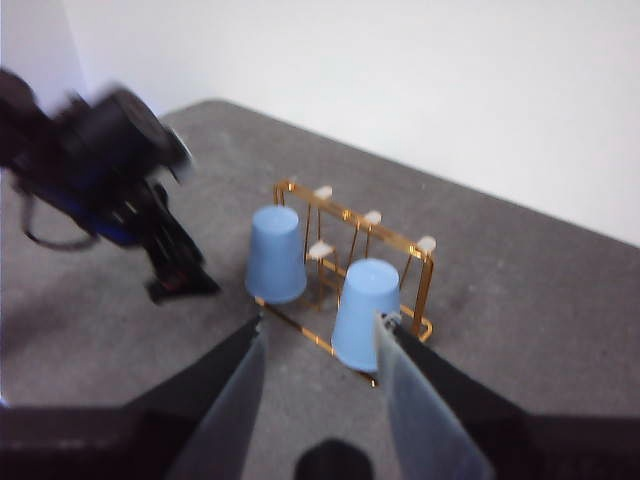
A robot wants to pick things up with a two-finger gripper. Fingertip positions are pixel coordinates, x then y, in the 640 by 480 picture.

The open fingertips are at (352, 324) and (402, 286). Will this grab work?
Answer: No

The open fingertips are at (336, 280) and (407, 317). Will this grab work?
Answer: Yes

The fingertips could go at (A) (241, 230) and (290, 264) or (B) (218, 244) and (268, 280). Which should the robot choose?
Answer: A

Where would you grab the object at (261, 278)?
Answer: [[241, 245], [310, 243]]

